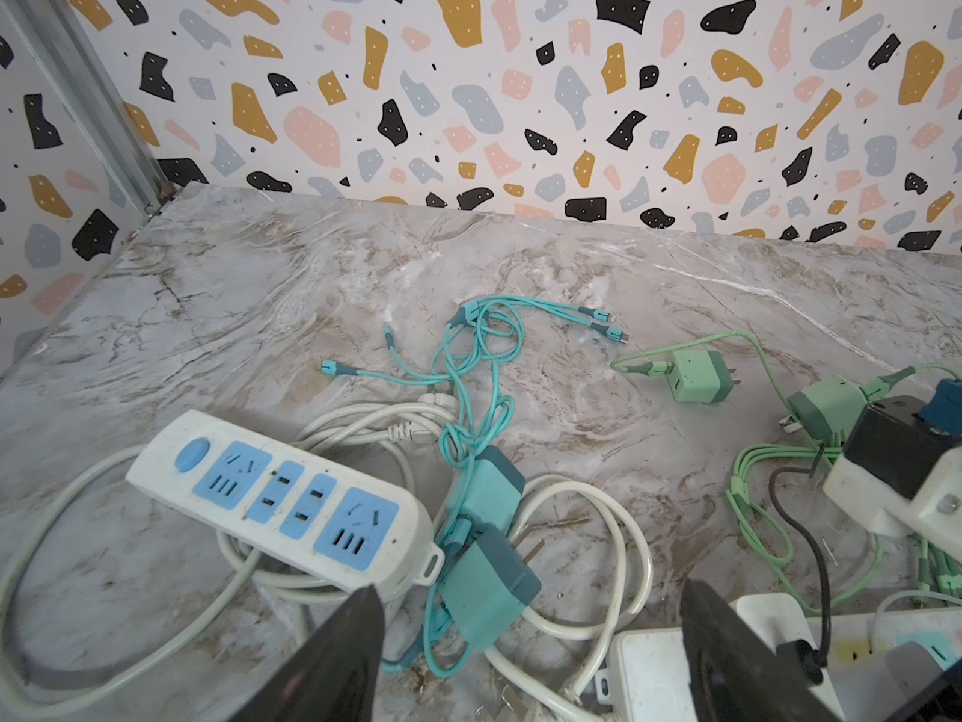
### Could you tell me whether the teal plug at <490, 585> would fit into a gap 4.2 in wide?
yep

